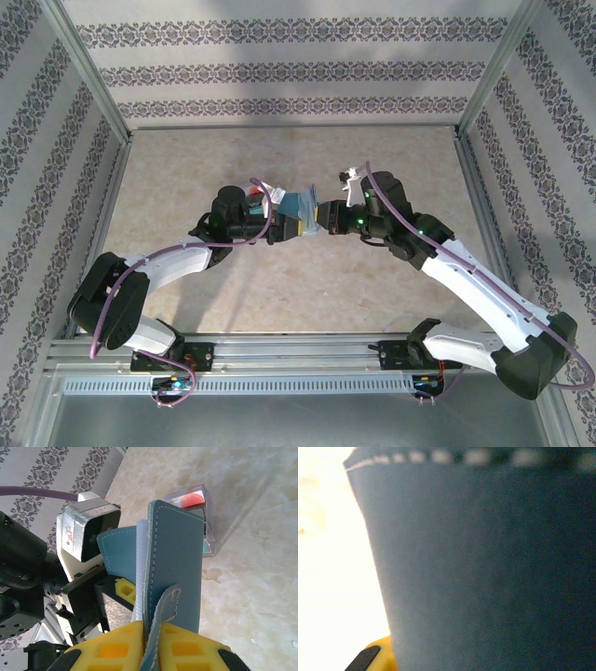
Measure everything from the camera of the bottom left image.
left/right distance from the fingertips to the red circle @ x=192, y=500
A rough figure will do. Tell me briefly.
Answer: From here, 8 cm right.
How far is the red circle @ x=192, y=500 beyond where the jaws currently end, along the gripper axis? A rough figure will do. Tell me briefly.
Answer: Something like 31 cm.
